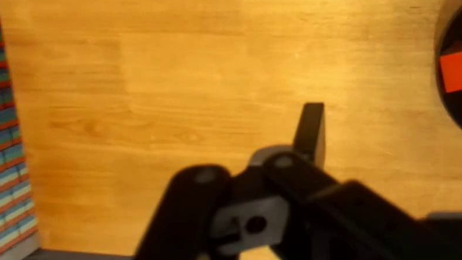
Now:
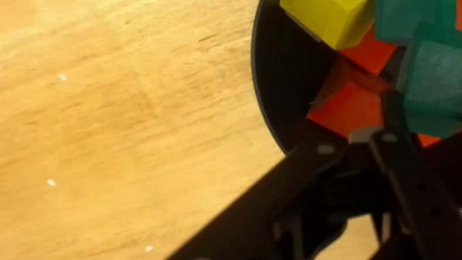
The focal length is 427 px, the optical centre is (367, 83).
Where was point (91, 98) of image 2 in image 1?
[339, 18]
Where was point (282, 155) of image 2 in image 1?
[426, 88]
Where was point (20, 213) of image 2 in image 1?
[273, 66]
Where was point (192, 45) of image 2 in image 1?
[405, 8]
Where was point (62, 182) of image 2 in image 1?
[302, 57]
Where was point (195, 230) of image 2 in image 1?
[359, 112]
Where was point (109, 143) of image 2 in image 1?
[337, 45]
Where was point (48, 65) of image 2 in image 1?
out of view
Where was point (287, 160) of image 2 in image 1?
on the gripper
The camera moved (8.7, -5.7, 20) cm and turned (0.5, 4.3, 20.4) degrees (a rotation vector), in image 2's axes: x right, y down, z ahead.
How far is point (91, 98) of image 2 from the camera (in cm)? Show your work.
Same point in image 1: (339, 18)
Lens distortion: small
With the camera's turn undone = (339, 18) rotated by (-0.5, -4.3, -20.4) degrees = (287, 41)
Shift in x = 287 - 91 = 196 px
Pixels from centre = 287 - 367 = -80 px
Depth = (focal length * move right - pixels from centre * move ahead) / shift = (427 * 8.7 - (-80) * 20) / 196 = (3714.9 - (-1600)) / 196 = 5314.9 / 196 = 27.1 cm
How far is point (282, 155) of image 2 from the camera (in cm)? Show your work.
Same point in image 1: (426, 88)
Lens distortion: small
With the camera's turn undone = (426, 88) rotated by (-0.5, -4.3, -20.4) degrees = (393, 76)
Shift in x = 393 - 282 = 111 px
Pixels from centre = 393 - 367 = 26 px
Depth = (focal length * move right - pixels from centre * move ahead) / shift = (427 * 8.7 - 26 * 20) / 111 = (3714.9 - 520) / 111 = 3194.9 / 111 = 28.8 cm
